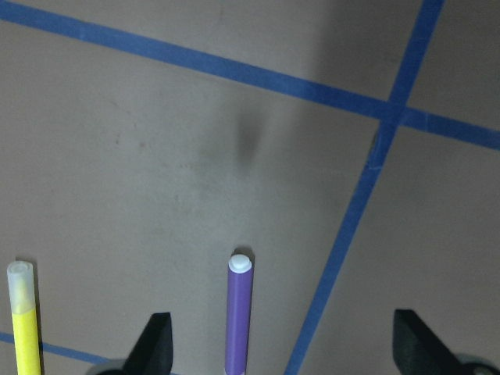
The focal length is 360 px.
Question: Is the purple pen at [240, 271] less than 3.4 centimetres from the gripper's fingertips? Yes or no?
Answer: No.

